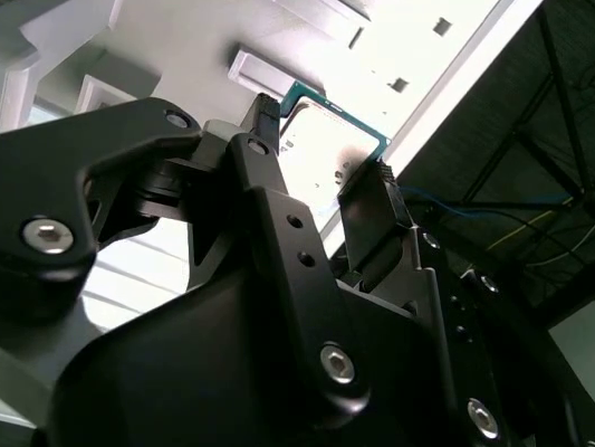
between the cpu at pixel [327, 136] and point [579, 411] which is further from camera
The cpu at pixel [327, 136].
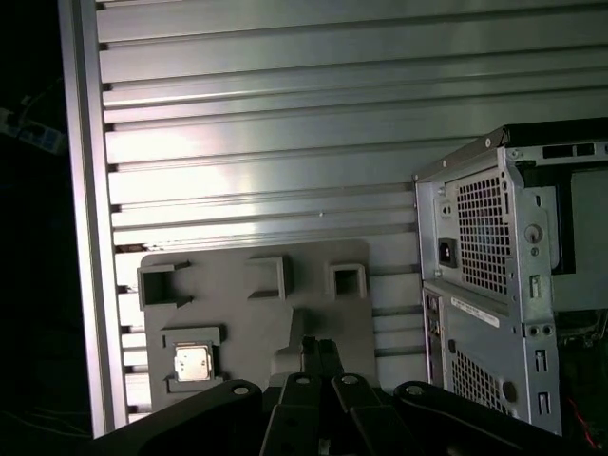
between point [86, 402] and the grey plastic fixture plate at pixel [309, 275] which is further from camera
Point [86, 402].
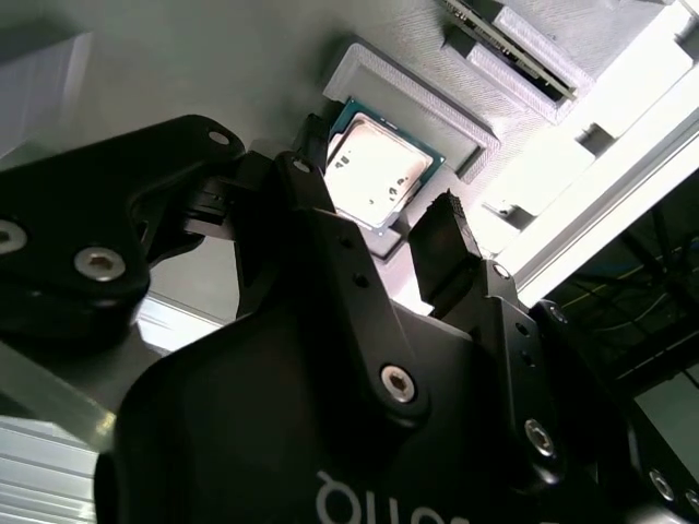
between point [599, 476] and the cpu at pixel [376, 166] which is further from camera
The cpu at pixel [376, 166].
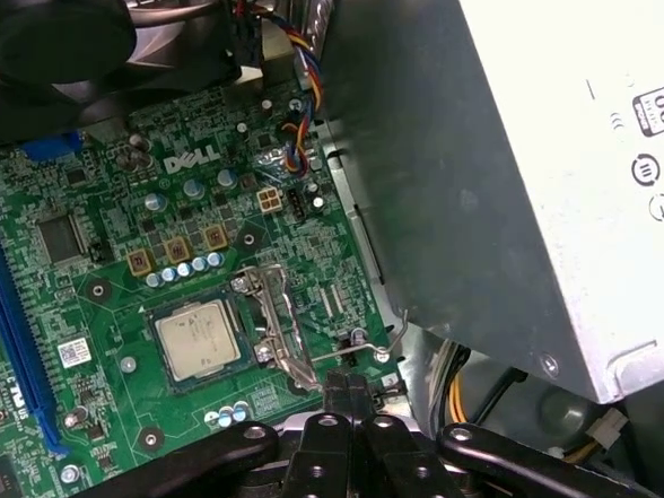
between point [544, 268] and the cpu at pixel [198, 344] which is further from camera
The cpu at pixel [198, 344].
